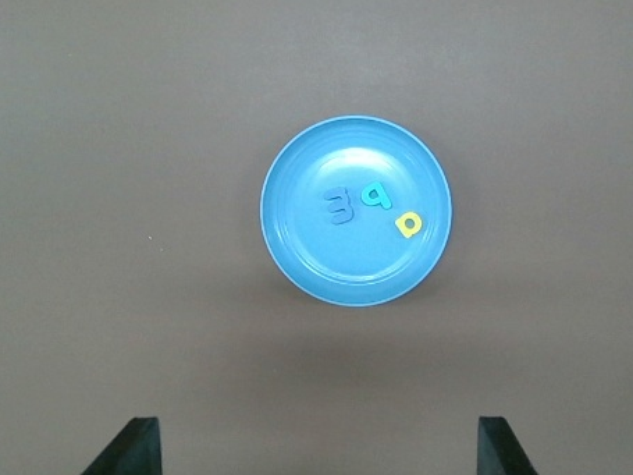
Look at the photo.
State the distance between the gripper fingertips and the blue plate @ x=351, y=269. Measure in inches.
16 in
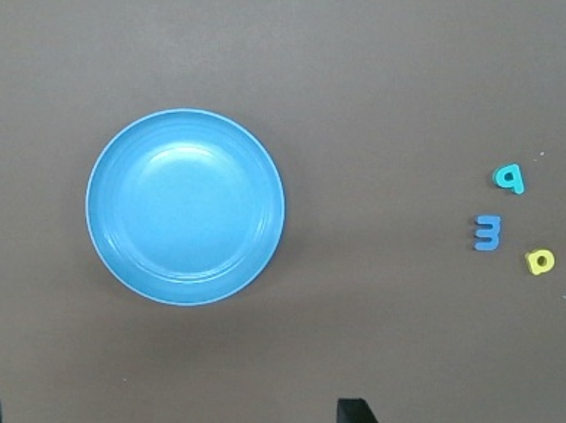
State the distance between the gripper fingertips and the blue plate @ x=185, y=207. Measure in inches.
16 in
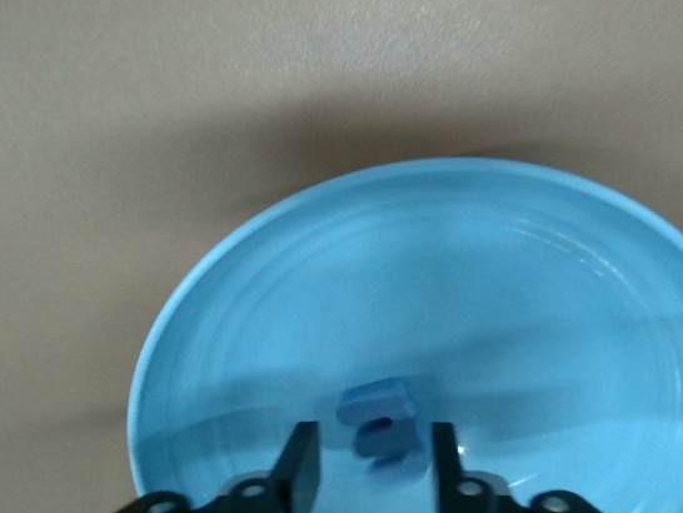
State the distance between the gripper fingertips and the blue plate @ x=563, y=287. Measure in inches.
3 in
